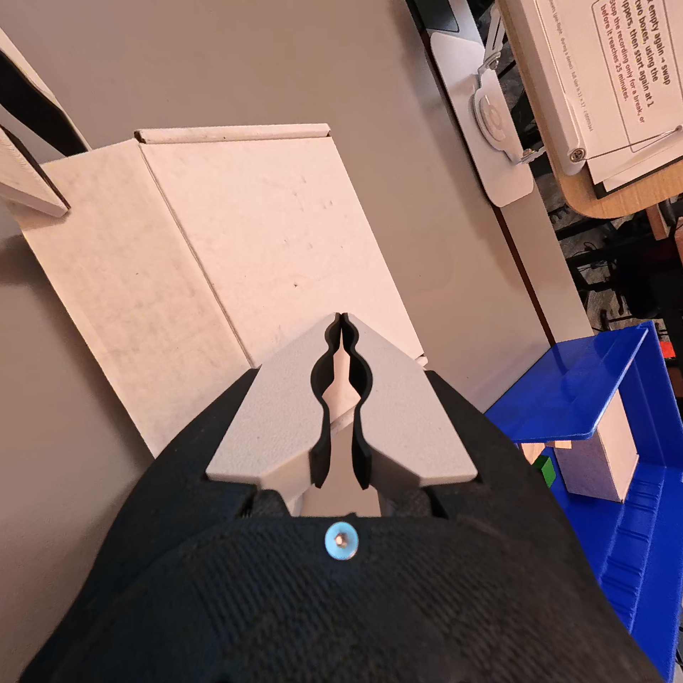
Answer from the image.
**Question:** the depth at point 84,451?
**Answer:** Approximately 13.2 centimetres

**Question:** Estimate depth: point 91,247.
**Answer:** Approximately 11.1 centimetres

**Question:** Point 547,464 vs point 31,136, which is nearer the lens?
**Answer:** Point 31,136

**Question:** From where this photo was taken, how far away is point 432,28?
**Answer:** Approximately 35.9 centimetres

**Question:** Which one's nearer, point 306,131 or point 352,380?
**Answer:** Point 352,380

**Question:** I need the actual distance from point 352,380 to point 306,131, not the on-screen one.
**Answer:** Approximately 14.2 centimetres

